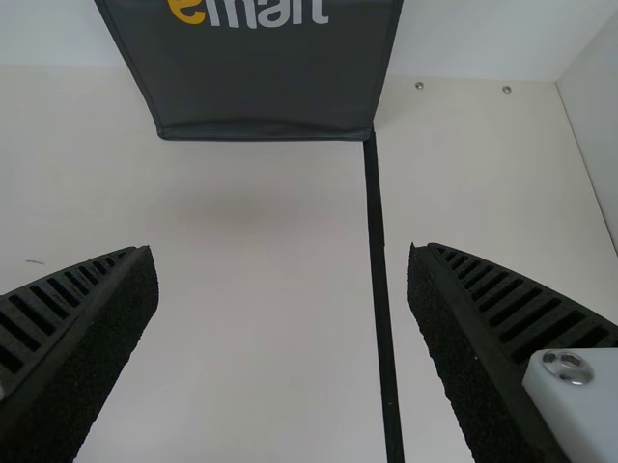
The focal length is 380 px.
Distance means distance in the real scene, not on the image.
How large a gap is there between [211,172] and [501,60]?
462 mm

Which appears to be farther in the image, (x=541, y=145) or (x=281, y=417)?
(x=541, y=145)

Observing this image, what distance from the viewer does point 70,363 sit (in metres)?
0.07

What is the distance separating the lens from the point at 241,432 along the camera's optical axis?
37.6 cm

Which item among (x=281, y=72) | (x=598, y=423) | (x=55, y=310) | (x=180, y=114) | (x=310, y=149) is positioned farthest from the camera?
(x=310, y=149)

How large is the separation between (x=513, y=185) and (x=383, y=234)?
0.20 m

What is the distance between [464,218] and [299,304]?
0.795 feet

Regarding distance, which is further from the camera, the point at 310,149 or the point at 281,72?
the point at 310,149

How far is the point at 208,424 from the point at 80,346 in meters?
0.35

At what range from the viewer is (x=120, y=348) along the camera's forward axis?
92 mm

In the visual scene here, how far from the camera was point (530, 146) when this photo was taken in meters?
0.55

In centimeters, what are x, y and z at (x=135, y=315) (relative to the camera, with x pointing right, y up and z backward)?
(-4.7, -2.3, -10.1)

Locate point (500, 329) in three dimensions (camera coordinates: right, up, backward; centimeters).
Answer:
(3.9, -2.0, -7.7)

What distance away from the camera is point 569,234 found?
19.25 inches

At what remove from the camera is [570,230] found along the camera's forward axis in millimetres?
493

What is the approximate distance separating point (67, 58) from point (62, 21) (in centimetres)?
6.6

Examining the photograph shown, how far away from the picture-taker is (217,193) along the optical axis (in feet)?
1.61

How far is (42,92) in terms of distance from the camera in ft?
1.81

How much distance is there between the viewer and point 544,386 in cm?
6.1

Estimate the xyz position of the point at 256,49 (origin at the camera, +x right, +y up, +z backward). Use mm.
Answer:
(-55, 187, -388)

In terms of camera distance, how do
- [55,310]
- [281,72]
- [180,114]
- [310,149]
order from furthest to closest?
[310,149] > [180,114] > [281,72] > [55,310]

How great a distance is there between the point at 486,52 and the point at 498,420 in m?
0.62

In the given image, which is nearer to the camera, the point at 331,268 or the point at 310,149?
the point at 331,268
